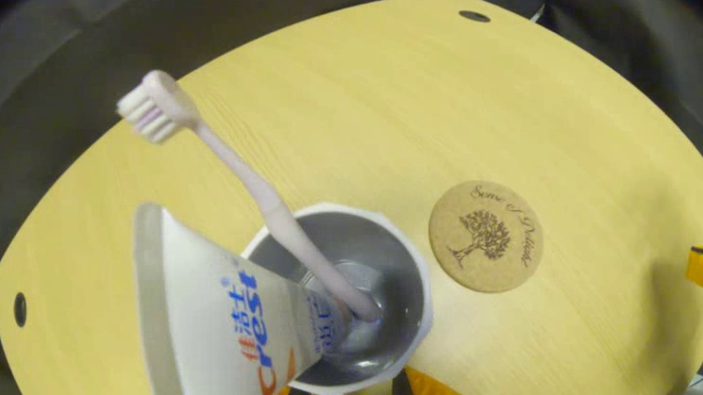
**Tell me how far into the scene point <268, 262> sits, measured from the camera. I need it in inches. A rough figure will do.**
It's 7 in away.

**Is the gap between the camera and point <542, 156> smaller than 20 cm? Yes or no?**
No.

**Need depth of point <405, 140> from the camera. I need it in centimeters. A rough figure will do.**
I'd estimate 31 cm.

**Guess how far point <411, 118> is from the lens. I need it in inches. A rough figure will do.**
It's about 13 in away.

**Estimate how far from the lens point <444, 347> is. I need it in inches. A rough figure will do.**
The depth is 8 in.

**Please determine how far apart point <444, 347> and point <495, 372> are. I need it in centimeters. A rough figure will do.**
Roughly 6 cm in a straight line.

